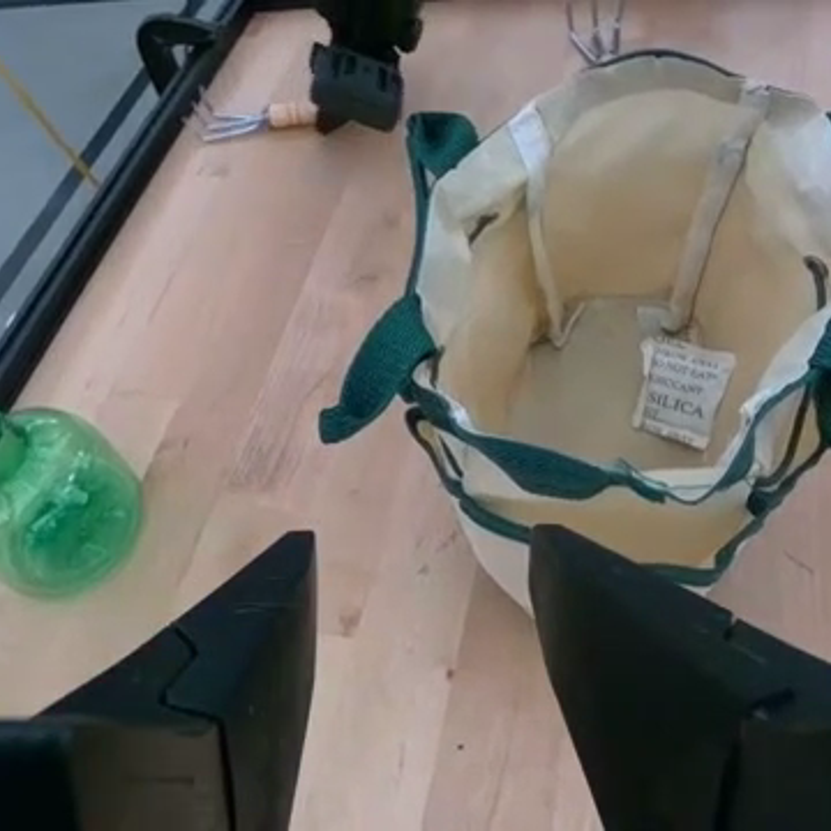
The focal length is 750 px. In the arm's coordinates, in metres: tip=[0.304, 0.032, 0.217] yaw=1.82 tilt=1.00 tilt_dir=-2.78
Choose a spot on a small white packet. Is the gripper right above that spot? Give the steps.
Small white packet: pixel (677, 386)
Going straight down, the gripper lands at: (478, 817)
Error right in the image ≈ 0.111 m
Error up in the image ≈ 0.172 m
Image right, in the arm's axes = (cos(yaw), sin(yaw)) = (cos(1.82), sin(1.82)) = (-0.247, 0.969)
Image up, in the arm's axes = (-sin(yaw), cos(yaw)) = (-0.969, -0.247)
Move = error right × image right + error up × image up = 0.111 × (-0.247, 0.969) + 0.172 × (-0.969, -0.247) = (-0.194, 0.065) m
New position = tip + move = (0.304, 0.032) + (-0.194, 0.065) = (0.110, 0.097) m
Length of the move = √((-0.194)² + 0.065²) = 0.205 m
Lined up (within 0.02 m)? 0.205 ≥ 0.02, so no
